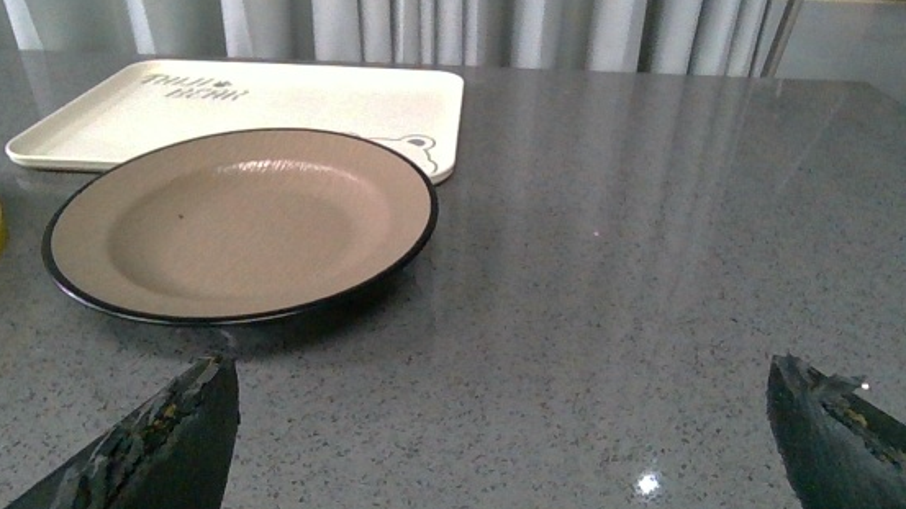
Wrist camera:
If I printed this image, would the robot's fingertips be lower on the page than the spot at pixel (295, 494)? No.
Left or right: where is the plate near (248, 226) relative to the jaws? The plate near (248, 226)? left.
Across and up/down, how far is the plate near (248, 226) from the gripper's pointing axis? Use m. It's 0.130 m to the left and 0.140 m down in the gripper's frame.
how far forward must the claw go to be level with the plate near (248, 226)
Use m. Estimated 0.287 m.
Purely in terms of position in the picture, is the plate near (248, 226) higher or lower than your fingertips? The plate near (248, 226) is higher in the picture.
